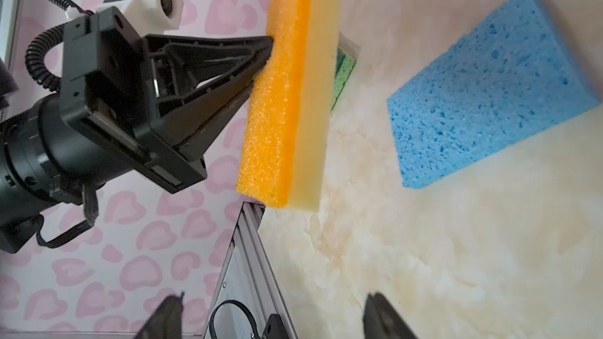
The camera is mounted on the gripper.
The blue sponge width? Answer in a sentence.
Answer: The true width of the blue sponge is 2.9 inches.
